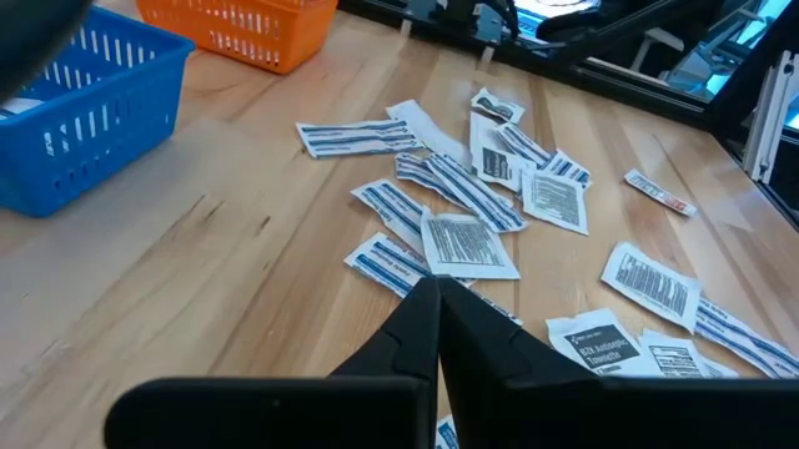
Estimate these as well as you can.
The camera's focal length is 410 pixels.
Suppose the blue-striped white packet at (381, 136) is pushed on its right side, camera view. Does it slide toward the thin white packet at (503, 110)? Answer: No
Taking the gripper as zero, is the thin white packet at (503, 110)'s sideways error toward the camera's right or left? Answer: Right
